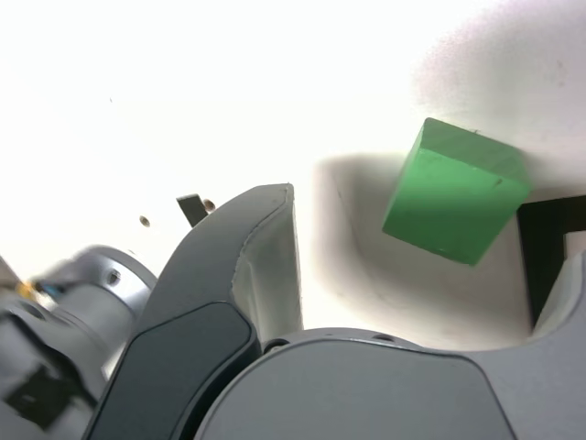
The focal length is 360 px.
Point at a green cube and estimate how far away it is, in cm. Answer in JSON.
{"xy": [464, 183], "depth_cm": 12.7}
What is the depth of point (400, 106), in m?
0.159
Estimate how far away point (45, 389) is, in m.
0.231
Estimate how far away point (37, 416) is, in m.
0.224
